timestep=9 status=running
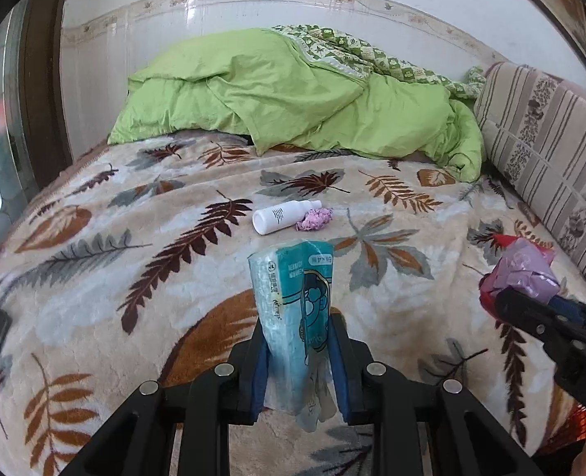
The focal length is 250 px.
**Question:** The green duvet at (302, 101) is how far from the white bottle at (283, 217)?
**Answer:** Straight line: 36 centimeters.

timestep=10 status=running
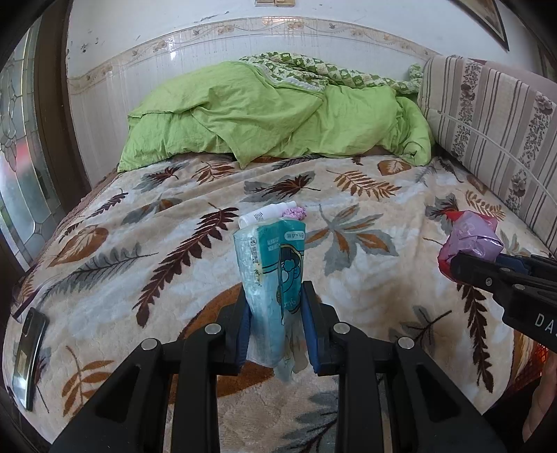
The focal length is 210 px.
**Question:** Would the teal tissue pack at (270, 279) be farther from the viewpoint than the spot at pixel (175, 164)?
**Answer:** No.

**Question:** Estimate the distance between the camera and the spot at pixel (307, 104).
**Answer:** Looks like 55 centimeters.

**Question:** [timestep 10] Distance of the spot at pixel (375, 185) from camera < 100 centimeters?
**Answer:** Yes.

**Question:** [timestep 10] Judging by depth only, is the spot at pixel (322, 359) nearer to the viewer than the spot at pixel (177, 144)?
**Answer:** Yes.

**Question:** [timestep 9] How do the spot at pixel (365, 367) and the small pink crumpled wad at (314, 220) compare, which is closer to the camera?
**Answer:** The spot at pixel (365, 367) is the nearer one.

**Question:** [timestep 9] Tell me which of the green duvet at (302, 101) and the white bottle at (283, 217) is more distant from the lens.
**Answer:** The more distant is the green duvet.

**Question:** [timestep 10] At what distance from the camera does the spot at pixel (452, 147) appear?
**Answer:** About 51 centimeters.

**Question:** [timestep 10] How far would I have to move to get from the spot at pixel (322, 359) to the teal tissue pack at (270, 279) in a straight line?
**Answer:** About 4 centimeters apart.

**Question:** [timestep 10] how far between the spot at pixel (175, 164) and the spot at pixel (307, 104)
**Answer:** I get 42 centimeters.

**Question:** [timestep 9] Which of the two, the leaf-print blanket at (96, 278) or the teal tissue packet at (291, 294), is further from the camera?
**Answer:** The leaf-print blanket is farther.

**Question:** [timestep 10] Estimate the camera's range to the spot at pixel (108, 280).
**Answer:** It's 22 centimeters away.

